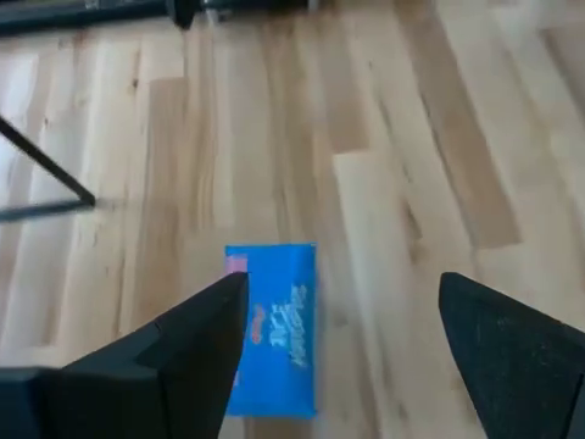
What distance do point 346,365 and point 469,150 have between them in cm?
20.6

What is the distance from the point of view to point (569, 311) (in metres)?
0.27

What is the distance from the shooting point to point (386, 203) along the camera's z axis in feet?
1.04

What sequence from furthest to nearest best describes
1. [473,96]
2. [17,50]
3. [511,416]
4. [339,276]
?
1. [17,50]
2. [473,96]
3. [339,276]
4. [511,416]

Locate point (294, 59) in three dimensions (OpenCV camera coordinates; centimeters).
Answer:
(0.2, -15.9, 39.3)

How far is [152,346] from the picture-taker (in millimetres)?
66

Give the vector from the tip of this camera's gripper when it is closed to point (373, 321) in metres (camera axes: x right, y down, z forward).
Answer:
(0.042, 0.053, 0.171)

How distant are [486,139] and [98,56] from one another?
1.289 ft

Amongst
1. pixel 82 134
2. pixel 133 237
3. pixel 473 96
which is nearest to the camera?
pixel 133 237

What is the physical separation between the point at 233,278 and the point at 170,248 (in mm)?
234

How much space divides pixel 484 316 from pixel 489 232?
246 mm

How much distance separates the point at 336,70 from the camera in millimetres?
382

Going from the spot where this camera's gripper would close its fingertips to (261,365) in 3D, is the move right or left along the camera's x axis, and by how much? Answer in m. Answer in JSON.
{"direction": "left", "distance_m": 0.028}

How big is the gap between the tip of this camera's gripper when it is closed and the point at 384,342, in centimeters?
18.4

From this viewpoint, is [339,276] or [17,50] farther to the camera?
[17,50]

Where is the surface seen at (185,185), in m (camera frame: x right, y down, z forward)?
(-0.091, -0.029, 0.343)

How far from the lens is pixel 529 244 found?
0.956 ft

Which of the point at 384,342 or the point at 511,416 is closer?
the point at 511,416

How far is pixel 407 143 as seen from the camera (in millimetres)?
340

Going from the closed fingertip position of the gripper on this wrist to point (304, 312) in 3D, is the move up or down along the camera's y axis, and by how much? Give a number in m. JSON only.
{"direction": "down", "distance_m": 0.019}

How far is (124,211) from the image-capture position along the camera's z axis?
0.34 m

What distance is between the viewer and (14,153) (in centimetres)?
37.4

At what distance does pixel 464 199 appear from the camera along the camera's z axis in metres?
0.31

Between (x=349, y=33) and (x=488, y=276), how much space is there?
0.899ft

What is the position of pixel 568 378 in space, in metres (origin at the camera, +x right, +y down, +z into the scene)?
(0.042, 0.024, 0.057)

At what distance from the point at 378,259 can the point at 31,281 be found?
0.895 feet

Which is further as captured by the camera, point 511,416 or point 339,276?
point 339,276
